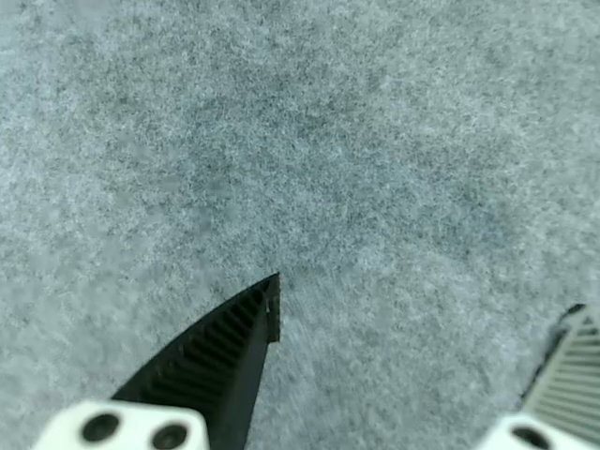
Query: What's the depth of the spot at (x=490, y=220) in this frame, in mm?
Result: 139 millimetres
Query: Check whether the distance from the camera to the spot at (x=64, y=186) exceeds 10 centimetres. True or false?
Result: True
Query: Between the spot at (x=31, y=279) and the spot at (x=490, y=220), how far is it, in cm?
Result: 16.7 centimetres
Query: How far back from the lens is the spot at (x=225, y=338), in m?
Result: 0.103 metres
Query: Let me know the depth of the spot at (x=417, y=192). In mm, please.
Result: 143 millimetres
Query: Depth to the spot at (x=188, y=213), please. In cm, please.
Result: 15.5 centimetres
